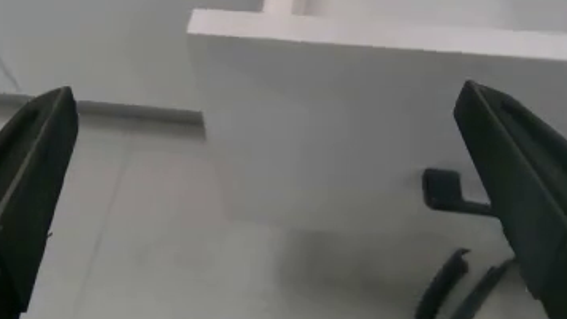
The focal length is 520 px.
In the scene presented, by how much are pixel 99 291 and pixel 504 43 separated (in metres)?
0.645

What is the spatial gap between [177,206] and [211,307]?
0.530ft

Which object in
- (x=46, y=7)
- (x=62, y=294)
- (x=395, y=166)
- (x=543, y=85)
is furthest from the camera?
(x=62, y=294)

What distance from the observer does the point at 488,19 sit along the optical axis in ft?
1.634

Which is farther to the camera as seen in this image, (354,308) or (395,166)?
(354,308)

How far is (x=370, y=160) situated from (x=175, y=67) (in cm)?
40.0

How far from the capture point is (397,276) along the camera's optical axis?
75.1 centimetres

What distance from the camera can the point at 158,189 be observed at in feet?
2.646

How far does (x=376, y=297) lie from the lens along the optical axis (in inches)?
28.91

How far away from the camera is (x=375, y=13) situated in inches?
19.62

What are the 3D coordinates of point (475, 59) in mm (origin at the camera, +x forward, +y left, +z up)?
(245, -87, 46)

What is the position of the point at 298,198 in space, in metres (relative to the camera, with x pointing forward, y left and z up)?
(0.366, -0.009, -0.026)

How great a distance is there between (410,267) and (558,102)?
1.734 feet

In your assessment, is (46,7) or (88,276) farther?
(88,276)

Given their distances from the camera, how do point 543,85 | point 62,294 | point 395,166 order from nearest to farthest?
point 543,85, point 395,166, point 62,294

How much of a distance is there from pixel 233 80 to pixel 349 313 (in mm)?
528

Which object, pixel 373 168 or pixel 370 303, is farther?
pixel 370 303

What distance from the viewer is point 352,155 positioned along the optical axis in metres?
0.317

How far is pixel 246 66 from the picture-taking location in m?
0.261

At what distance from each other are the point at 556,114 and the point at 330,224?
0.570 ft

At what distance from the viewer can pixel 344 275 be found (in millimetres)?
749

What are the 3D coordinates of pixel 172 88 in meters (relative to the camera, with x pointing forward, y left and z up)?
(0.690, 0.152, 0.097)

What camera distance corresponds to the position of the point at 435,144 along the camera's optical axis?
0.300 meters
